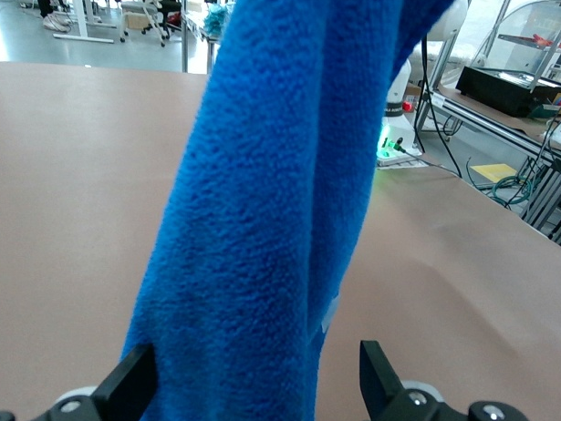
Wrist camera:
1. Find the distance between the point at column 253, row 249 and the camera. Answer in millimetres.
125 mm
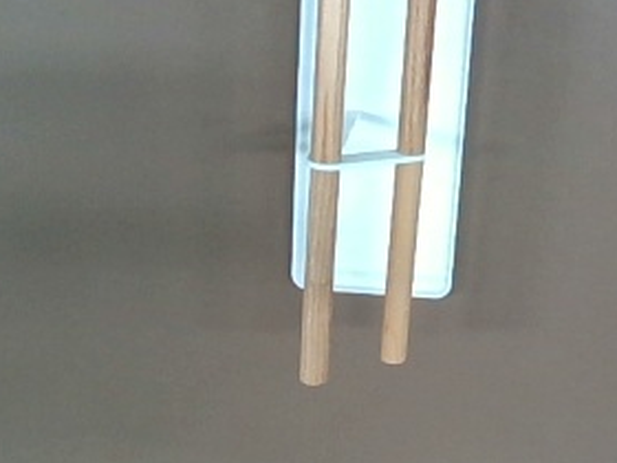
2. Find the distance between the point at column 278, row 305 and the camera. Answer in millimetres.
594 mm
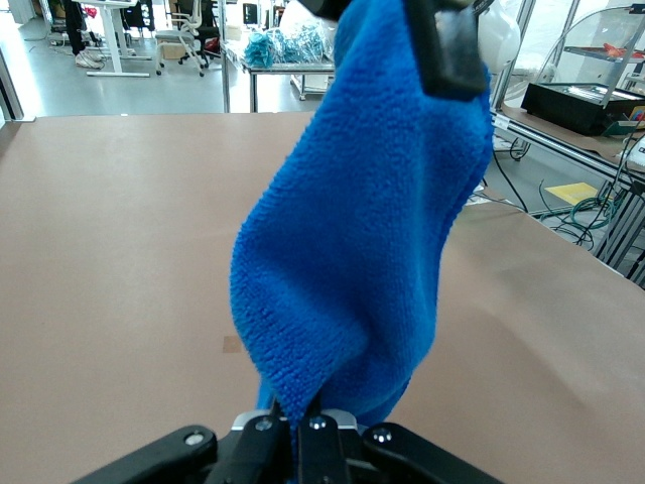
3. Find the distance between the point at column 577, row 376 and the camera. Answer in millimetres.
542 mm
